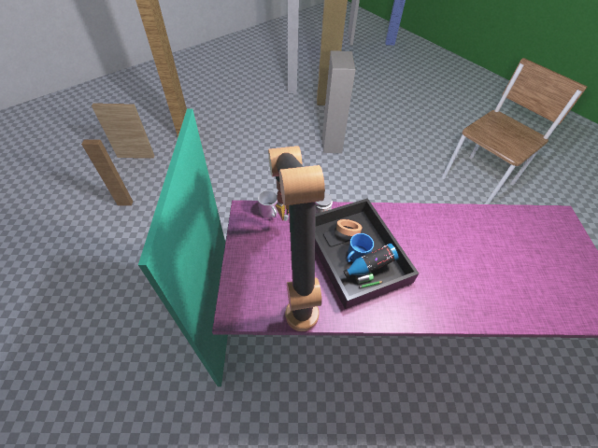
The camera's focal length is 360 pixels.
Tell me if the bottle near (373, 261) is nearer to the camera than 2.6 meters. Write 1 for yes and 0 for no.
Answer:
1
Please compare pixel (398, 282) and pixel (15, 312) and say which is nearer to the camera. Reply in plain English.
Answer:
When pixel (398, 282) and pixel (15, 312) are compared by distance to the camera, the closer is pixel (398, 282).
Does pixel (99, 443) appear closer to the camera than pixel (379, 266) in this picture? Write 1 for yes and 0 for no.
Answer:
0
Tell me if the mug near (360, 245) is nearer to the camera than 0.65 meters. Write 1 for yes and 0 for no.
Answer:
0
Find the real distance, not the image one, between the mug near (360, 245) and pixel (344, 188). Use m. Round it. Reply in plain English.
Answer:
A straight line from the mug near (360, 245) to pixel (344, 188) would be 1.3 meters long.
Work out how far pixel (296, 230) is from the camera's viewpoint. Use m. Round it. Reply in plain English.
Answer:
Measured from the camera, pixel (296, 230) is 1.0 meters away.
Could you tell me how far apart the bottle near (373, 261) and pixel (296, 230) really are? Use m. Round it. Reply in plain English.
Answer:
Going straight from the bottle near (373, 261) to pixel (296, 230) covers 0.5 meters.
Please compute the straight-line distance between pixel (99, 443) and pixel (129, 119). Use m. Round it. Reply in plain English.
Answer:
A straight line from pixel (99, 443) to pixel (129, 119) would be 2.0 meters long.
